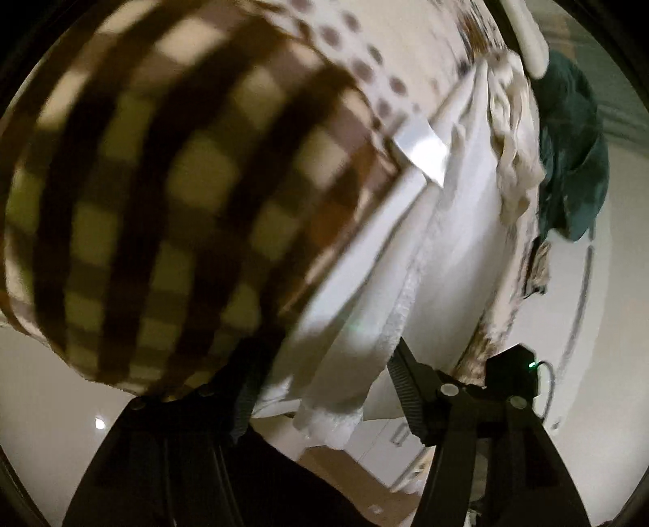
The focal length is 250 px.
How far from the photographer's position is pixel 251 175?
0.226 feet

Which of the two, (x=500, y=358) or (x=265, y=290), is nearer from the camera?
(x=265, y=290)

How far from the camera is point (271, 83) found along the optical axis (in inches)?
2.29

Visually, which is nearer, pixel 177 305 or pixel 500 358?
pixel 177 305

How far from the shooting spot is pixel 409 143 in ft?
0.323

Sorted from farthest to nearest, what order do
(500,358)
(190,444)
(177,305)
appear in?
1. (500,358)
2. (177,305)
3. (190,444)

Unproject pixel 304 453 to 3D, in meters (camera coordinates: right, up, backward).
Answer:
(-0.100, -0.929, -1.052)

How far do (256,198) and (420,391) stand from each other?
84 mm

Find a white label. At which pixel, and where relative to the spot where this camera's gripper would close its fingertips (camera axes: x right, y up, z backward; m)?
(422, 152), offset (0.048, 0.094, 0.027)

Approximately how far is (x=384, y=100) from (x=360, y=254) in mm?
69

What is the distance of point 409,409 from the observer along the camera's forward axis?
0.262 ft

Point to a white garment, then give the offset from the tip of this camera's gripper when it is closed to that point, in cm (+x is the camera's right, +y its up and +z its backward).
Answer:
(450, 251), offset (9.6, 5.2, -3.9)

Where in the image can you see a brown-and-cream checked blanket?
[162,195]

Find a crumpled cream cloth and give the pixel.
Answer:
(511, 134)

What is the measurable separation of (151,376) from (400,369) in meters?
0.104

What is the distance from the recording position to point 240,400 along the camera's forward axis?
0.070m

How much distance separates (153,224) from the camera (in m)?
0.058

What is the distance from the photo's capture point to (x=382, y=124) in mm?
89

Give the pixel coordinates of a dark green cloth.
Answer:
[572,162]

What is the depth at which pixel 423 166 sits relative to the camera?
0.105 m

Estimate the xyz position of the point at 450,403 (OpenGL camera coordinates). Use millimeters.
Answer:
(41, -42, -66)

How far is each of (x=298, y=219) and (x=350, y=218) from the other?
0.91 inches
